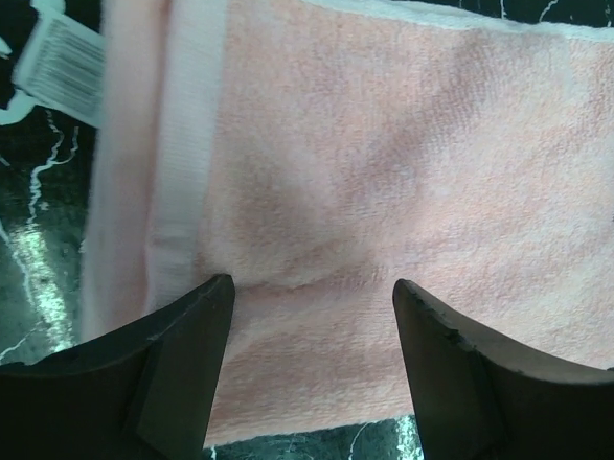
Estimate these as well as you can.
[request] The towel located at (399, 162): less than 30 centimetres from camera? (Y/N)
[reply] Y
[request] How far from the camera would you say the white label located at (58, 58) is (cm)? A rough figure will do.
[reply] 13 centimetres
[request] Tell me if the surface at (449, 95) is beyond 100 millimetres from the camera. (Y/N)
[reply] Y
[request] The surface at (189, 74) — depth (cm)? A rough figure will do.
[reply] 14 centimetres
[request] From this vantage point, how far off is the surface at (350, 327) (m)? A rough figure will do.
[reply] 0.16 metres
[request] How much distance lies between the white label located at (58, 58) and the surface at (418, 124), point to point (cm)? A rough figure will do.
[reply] 13 centimetres
